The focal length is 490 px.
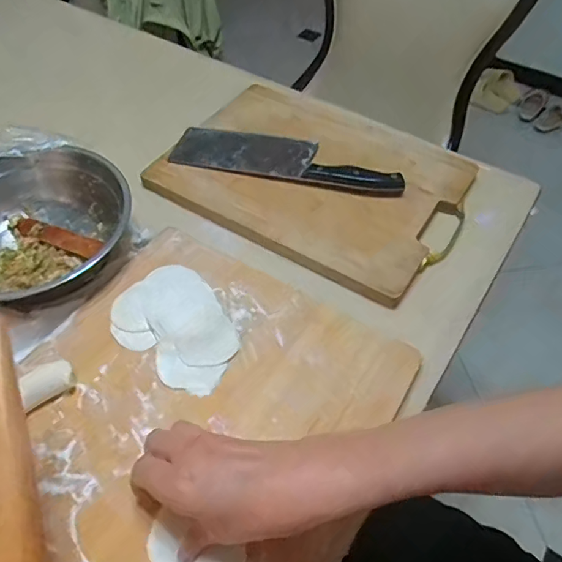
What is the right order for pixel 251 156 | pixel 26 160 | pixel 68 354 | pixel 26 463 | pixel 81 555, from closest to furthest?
pixel 26 463
pixel 81 555
pixel 68 354
pixel 26 160
pixel 251 156

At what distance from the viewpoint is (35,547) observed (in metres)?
0.283

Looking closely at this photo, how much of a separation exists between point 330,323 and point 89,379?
0.227m

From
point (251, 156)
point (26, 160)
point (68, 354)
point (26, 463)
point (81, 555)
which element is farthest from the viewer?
point (251, 156)

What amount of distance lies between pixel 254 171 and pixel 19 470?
418 millimetres

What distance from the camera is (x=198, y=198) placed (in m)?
0.582

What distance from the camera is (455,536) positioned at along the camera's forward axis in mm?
499

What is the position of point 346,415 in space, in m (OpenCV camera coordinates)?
(0.056, 0.114, 0.416)

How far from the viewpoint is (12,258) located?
0.519 metres

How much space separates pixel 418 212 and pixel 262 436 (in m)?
0.311

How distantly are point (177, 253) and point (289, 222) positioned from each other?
130mm

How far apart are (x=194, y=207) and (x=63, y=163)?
15.0cm

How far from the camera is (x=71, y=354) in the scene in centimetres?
45.3

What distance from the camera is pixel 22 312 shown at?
47.6cm

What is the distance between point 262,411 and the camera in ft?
1.394

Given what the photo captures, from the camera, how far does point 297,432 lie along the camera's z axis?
41.3 cm

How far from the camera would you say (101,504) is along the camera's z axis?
37.6 centimetres

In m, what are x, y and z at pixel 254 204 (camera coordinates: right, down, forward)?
(-0.031, -0.089, 0.571)

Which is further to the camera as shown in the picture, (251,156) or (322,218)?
(251,156)

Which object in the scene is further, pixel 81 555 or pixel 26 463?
pixel 81 555

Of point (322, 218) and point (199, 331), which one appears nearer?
point (199, 331)

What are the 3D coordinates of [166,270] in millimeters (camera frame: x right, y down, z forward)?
(-118, -10, 504)

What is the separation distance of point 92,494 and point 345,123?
0.537 metres
